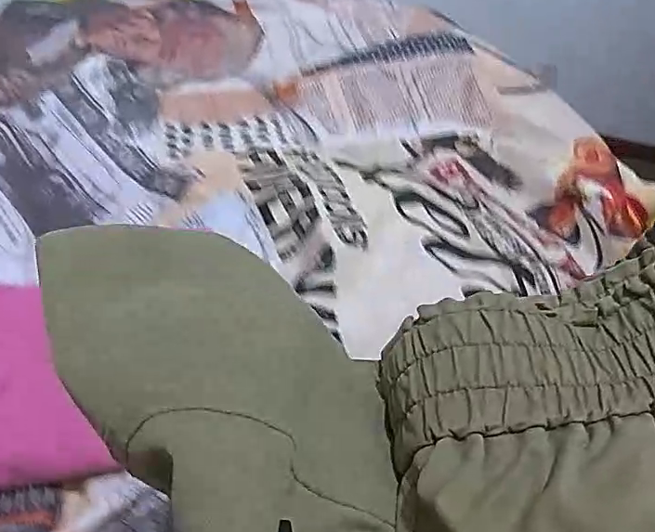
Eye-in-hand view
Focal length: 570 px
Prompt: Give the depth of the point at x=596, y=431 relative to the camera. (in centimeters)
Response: 15.4

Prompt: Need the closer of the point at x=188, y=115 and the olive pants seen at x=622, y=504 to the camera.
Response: olive pants seen at x=622, y=504

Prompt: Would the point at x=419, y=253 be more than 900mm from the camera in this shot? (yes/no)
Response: no

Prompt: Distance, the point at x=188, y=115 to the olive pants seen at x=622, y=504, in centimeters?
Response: 51.5

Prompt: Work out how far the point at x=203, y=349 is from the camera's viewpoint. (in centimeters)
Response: 11.7

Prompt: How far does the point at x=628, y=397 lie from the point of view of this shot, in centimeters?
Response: 16.3

